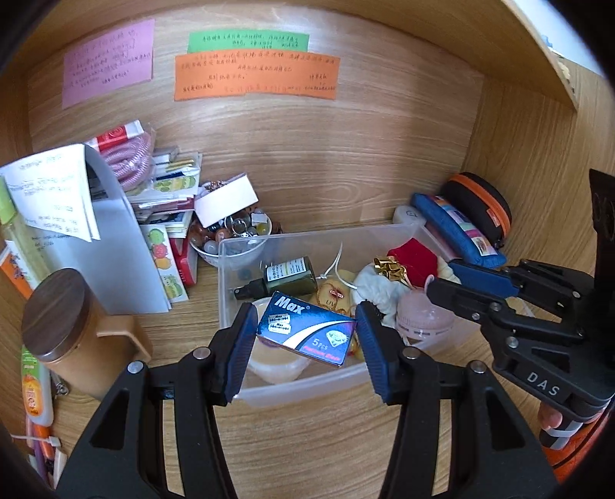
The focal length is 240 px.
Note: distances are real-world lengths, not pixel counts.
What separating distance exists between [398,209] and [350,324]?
357 mm

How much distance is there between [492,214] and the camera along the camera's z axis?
0.305m

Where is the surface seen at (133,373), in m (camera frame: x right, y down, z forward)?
(-0.061, 0.043, 0.057)

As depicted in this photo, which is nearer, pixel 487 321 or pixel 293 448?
pixel 487 321

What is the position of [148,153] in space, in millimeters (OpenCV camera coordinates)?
(-159, -95, 182)

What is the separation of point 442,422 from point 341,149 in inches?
14.81

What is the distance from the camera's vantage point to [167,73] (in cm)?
18.3

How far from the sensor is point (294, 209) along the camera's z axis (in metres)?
0.368

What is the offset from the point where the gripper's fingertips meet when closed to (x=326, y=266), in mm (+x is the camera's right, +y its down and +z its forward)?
(23, -13, 158)

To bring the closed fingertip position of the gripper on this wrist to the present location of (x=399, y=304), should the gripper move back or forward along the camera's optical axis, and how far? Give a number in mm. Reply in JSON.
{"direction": "forward", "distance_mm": 84}

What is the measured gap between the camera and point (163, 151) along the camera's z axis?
225mm

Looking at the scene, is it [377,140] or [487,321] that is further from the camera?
[377,140]

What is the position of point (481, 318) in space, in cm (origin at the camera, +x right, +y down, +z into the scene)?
(9.7, 3.9, 10.1)

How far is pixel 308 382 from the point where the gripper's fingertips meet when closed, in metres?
0.053

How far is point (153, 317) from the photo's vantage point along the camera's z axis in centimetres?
23.1

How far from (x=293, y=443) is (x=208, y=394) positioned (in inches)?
6.05

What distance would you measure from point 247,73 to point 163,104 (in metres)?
0.109

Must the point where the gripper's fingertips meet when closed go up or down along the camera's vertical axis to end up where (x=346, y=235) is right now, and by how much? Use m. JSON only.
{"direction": "up", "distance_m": 0.050}

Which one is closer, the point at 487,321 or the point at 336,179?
the point at 487,321

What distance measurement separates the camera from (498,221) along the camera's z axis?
30.0 centimetres

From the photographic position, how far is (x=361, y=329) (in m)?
0.105

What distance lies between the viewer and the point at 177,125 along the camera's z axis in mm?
233

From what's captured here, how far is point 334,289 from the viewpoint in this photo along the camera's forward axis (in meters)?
0.256

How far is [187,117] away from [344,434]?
383mm

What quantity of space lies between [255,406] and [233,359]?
14.2 cm

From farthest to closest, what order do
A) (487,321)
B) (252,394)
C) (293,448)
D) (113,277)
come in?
(113,277) → (293,448) → (252,394) → (487,321)

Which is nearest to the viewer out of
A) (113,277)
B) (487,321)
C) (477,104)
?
(487,321)
